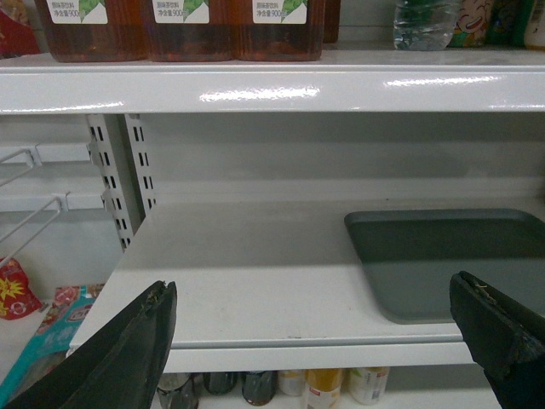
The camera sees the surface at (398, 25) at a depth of 14.4 in.
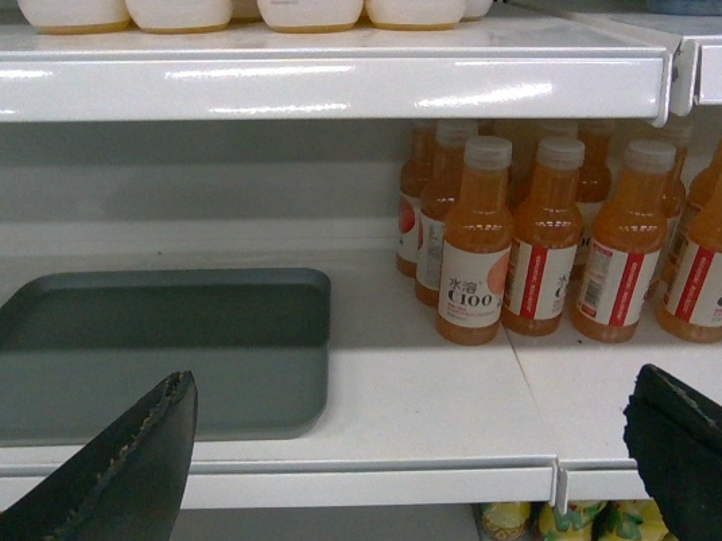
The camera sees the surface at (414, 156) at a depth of 23.3 in.
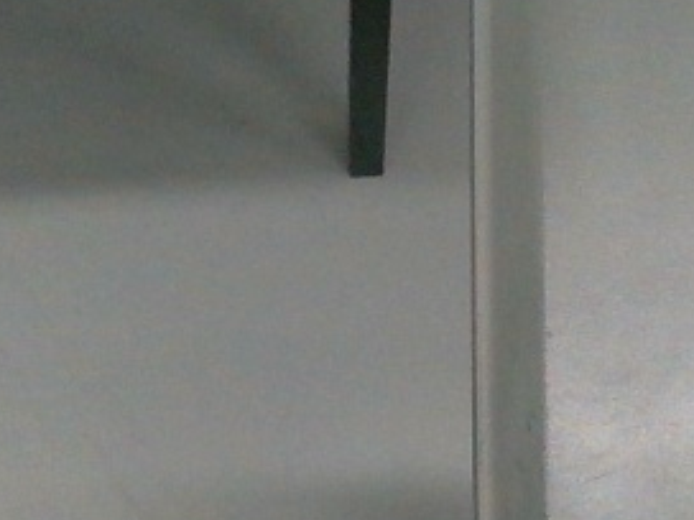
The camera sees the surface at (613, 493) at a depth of 4.4 in.
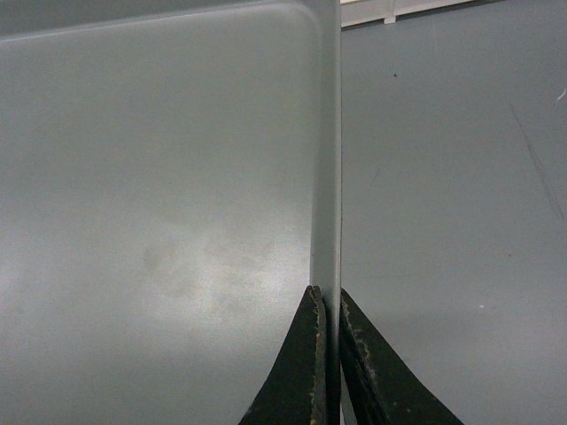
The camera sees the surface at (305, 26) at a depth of 5.9 in.
